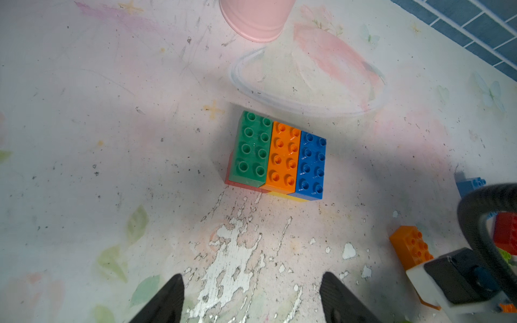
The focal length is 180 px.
Left or right of the gripper: the stacked block at (279, 156)?
Answer: Right.
Would moving the gripper 19 centimetres in its pointing direction leave it still before the stacked block at (279, 156)? Yes or no?
Answer: No.
Determine, in the wrist camera frame, whether the TCP must shift up or down to point straight at the stacked block at (279, 156).
Answer: Up.
